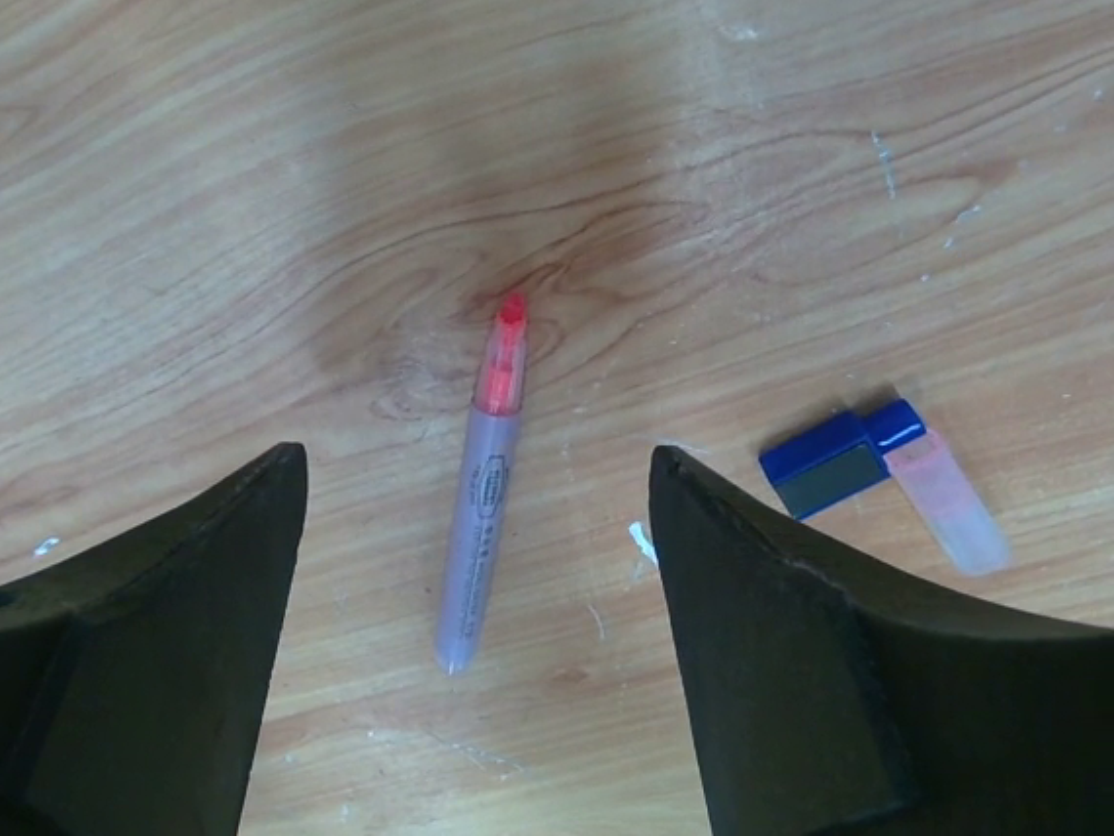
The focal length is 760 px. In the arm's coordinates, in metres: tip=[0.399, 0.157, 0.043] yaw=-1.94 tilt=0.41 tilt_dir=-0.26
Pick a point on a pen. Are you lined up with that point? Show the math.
Pen: pixel (499, 385)
Spot straight below the gripper: (459, 403)
Gap right in the picture: about 0.009 m
Gap up in the picture: about 0.009 m
Picture right, in the arm's axes = (cos(yaw), sin(yaw)) = (cos(-1.94), sin(-1.94)) = (-0.361, -0.933)
Picture up, in the arm's axes = (-sin(yaw), cos(yaw)) = (0.933, -0.361)
Move = gap right * picture right + gap up * picture up = 0.009 * (-0.361, -0.933) + 0.009 * (0.933, -0.361) = (0.005, -0.012) m
Target = tip + move = (0.399, 0.157) + (0.005, -0.012) = (0.404, 0.145) m
Length of the move = sqrt(0.005^2 + (-0.012)^2) = 0.013 m
Lined up (within 0.02 m)? 0.013 < 0.02, so yes
